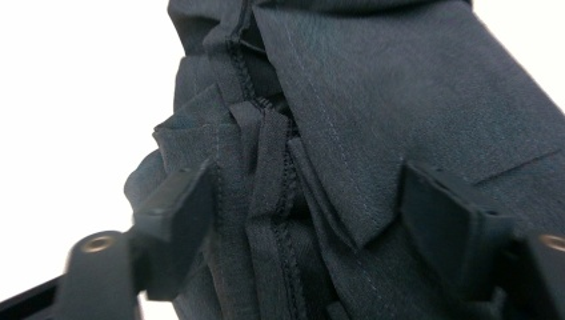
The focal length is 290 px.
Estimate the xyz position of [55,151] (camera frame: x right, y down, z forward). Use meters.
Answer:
(-0.138, -0.006, 0.175)

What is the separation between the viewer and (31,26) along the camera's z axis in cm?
20.5

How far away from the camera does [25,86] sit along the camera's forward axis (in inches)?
7.48

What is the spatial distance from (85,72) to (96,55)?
0.014 m

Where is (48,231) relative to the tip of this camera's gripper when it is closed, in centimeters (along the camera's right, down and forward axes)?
(-13.9, 3.1, 4.7)

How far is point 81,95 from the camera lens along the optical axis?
187mm

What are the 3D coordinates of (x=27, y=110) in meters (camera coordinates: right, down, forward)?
(-0.163, -0.033, 0.184)

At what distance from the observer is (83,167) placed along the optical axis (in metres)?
0.171

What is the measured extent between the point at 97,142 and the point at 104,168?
19 mm

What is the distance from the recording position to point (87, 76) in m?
0.191

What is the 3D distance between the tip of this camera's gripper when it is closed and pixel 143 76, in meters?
0.142

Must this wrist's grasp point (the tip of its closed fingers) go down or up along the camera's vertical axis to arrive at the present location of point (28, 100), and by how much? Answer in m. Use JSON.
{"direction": "up", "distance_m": 0.047}

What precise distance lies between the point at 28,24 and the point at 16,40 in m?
0.014

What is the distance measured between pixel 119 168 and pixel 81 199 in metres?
0.026

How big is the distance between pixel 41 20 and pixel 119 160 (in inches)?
5.10

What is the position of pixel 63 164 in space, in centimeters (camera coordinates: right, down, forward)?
(-13.1, 0.2, 17.2)

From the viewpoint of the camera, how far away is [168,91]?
186mm

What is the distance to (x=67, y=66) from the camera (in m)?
0.194

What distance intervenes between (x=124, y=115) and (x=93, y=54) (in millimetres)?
55

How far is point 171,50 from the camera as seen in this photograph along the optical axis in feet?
0.643

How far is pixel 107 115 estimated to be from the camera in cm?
18.2
